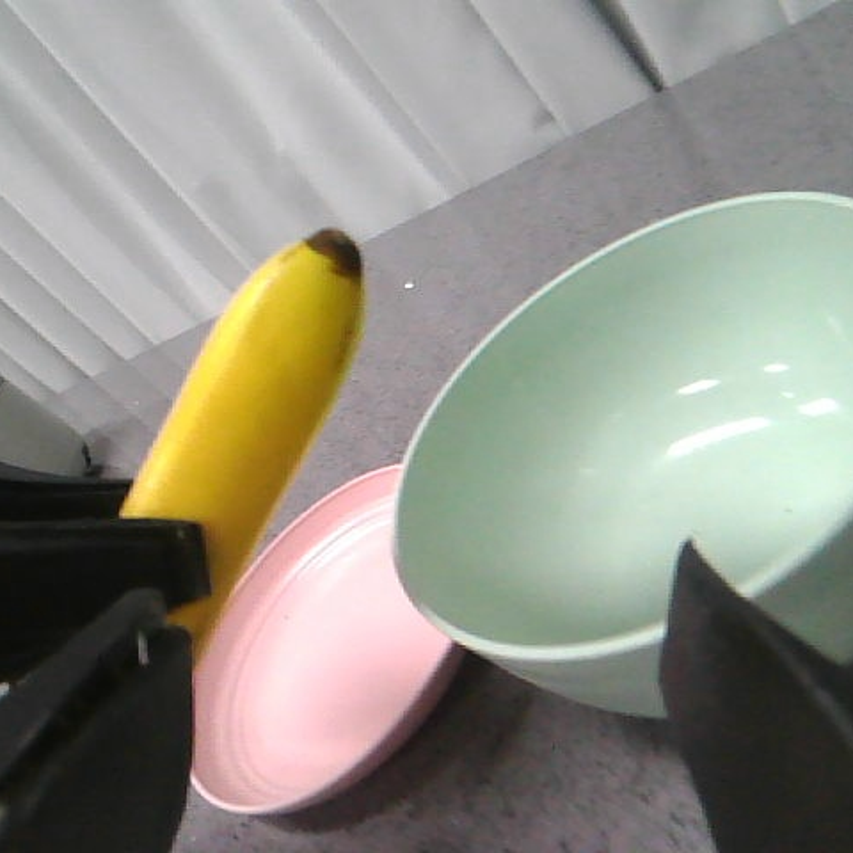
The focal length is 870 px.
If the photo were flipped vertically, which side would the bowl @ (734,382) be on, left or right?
right
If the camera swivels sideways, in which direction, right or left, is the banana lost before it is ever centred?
right
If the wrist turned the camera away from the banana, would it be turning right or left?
right
